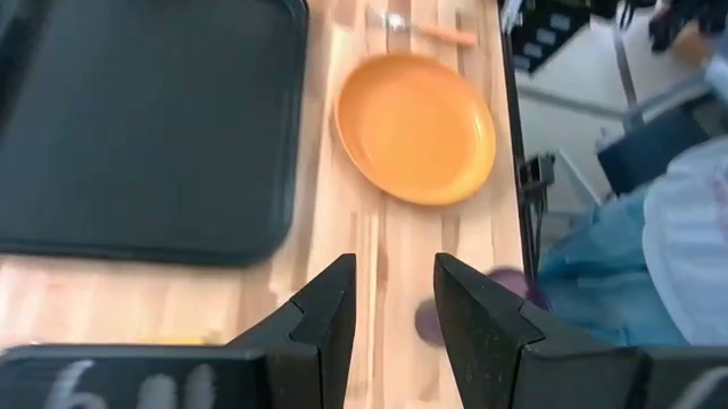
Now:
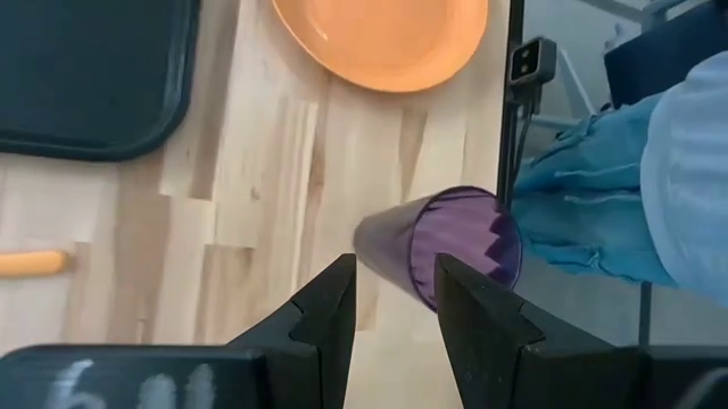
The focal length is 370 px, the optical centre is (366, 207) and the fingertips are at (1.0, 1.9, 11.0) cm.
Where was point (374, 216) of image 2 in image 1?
[428, 300]
